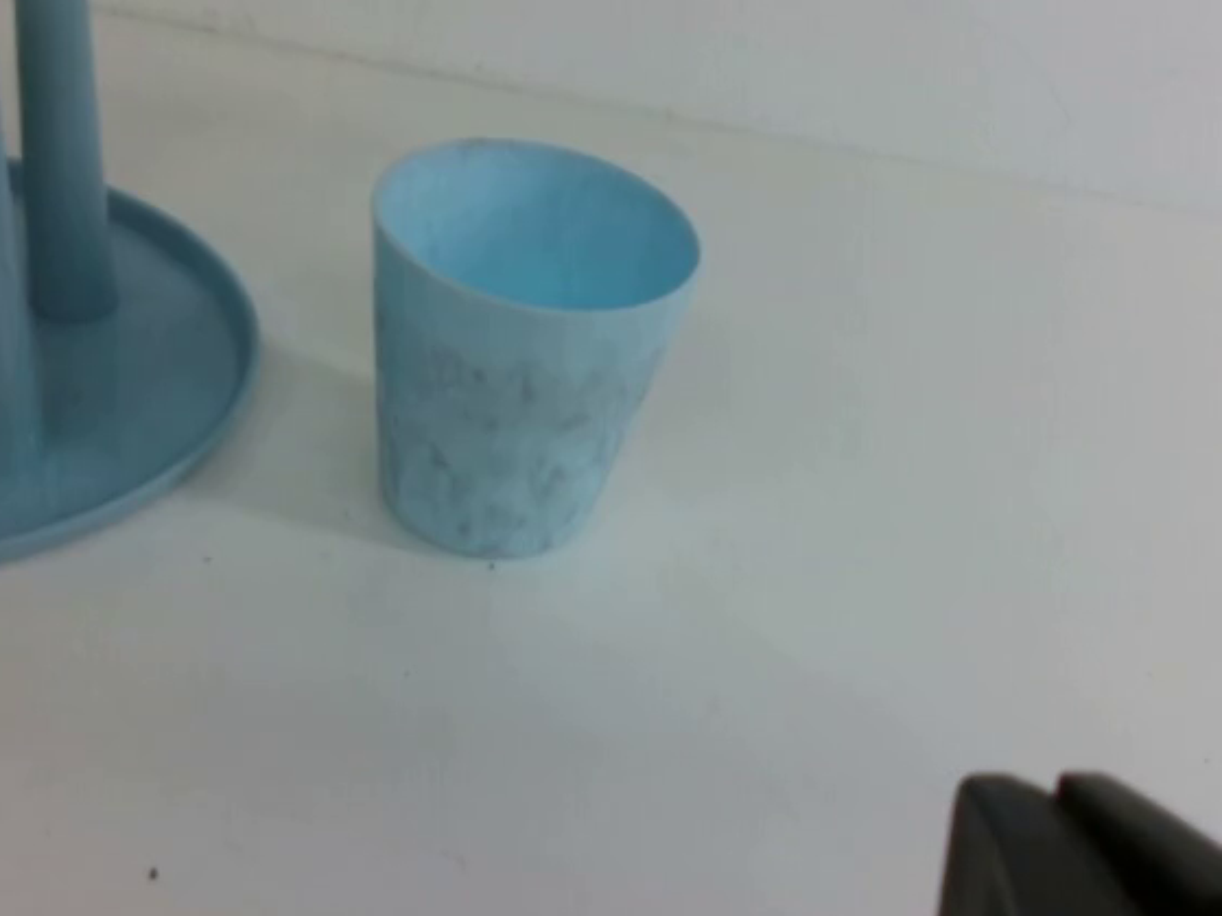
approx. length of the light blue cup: 104 mm
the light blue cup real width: 69 mm
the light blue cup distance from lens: 353 mm
